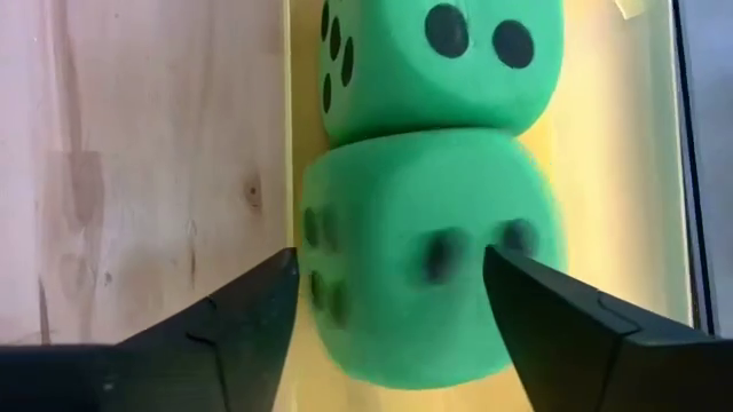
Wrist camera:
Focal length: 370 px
3D dist point (250, 279) to point (691, 319) ... 320 millimeters
estimated depth of point (250, 279) ... 82 millimeters
Euclidean distance point (329, 343) to point (71, 159) ... 130 millimeters
point (71, 159)/point (329, 343) farther from lens ... point (71, 159)
3D distance between point (687, 367) and point (141, 261) ... 175 millimeters
point (687, 367) depth estimate ... 48 millimeters
depth to point (691, 319) ... 261 millimeters
